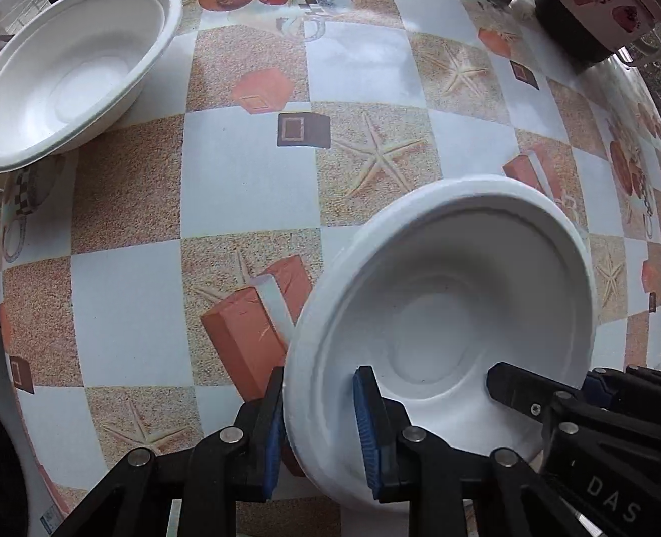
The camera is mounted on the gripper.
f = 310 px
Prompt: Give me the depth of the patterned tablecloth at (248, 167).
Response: 12.8 centimeters

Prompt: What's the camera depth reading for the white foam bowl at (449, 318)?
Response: 12.8 centimeters

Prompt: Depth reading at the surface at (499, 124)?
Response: 15.1 centimeters

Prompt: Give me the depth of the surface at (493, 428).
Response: 11.8 centimeters

